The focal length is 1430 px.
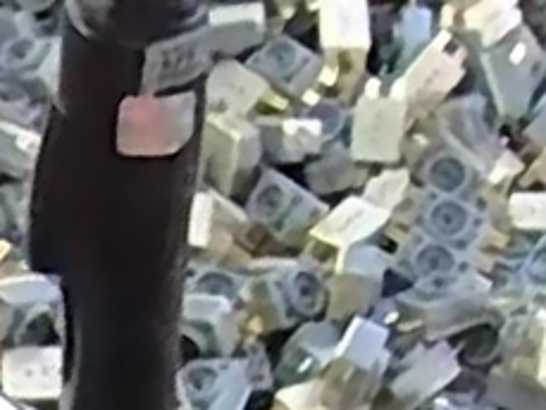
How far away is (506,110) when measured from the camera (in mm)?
811

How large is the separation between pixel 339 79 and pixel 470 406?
21.2 cm

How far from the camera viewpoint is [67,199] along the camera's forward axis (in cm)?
38.2

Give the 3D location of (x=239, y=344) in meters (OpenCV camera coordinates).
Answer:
(-0.015, 0.063, 0.646)

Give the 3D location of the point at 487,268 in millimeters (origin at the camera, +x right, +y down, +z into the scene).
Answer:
(106, 31, 710)

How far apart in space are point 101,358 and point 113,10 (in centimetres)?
10.6

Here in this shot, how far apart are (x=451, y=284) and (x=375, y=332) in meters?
0.055

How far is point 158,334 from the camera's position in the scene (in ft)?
1.340

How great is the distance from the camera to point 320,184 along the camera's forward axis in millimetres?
757

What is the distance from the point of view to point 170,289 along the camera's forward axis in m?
0.402

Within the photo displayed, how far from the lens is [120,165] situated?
373mm

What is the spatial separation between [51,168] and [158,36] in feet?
0.159

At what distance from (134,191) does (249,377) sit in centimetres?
28.0

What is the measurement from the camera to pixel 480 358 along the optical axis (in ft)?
2.274

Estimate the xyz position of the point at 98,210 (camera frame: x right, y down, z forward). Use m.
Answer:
(-0.047, 0.002, 0.383)

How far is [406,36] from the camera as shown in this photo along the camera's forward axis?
2.687 feet

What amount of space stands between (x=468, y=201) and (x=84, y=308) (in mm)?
369

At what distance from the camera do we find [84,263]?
0.394 meters
